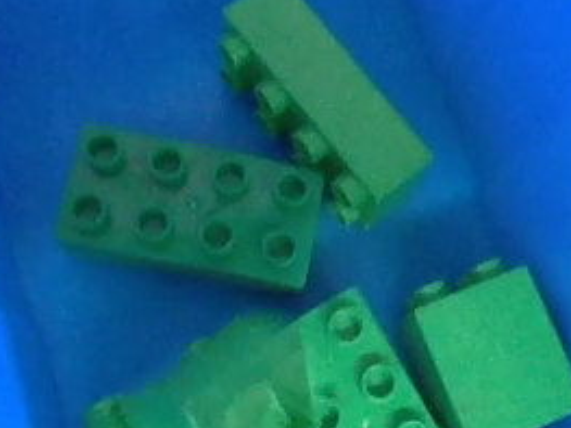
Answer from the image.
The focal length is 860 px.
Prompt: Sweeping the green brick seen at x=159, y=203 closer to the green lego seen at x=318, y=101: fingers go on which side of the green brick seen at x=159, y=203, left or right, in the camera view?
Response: left

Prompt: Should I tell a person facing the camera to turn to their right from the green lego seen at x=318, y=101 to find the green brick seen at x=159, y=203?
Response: yes

